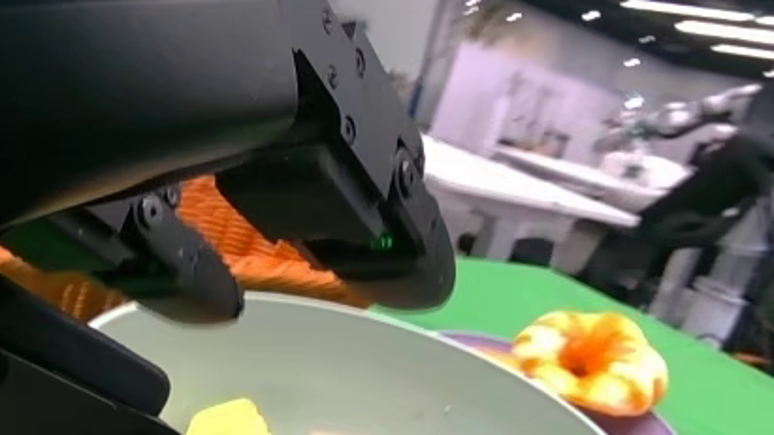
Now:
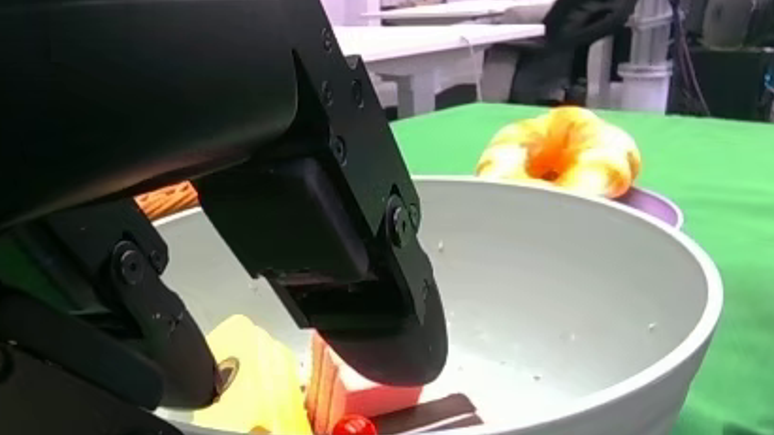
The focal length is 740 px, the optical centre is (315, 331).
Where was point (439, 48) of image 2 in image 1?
[532, 203]
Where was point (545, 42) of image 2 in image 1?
[634, 232]
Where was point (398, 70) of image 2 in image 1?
[488, 208]
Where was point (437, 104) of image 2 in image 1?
[513, 252]
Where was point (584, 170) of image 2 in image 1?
[611, 379]
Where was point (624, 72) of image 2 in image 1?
[700, 285]
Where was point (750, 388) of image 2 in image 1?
out of view
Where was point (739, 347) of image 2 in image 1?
out of view
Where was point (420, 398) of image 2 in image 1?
out of view
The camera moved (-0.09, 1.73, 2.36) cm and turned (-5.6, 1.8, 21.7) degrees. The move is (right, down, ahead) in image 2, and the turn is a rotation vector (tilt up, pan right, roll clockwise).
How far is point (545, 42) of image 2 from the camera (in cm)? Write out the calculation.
Same point in image 1: (634, 232)
Lens distortion: small
With the camera's turn undone = (634, 232) rotated by (5.6, -1.8, -21.7) degrees = (542, 51)
Shift in y = 51 - 42 = 9 px, too small to triangulate
Depth ≈ 183.7 cm
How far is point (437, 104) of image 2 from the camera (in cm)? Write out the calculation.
Same point in image 1: (513, 252)
Lens distortion: small
With the camera's turn undone = (513, 252) rotated by (5.6, -1.8, -21.7) degrees = (435, 116)
Shift in y = 116 - 104 = 12 px
Pixels from centre = 116 - 331 = -215 px
Depth = (focal length · move down - pixels from centre · move ahead) / shift = (740 · 1.73 - (-215) · 2.36) / 12 = (1280.2 - (-507.4)) / 12 = 1787.6 / 12 = 149.0 cm
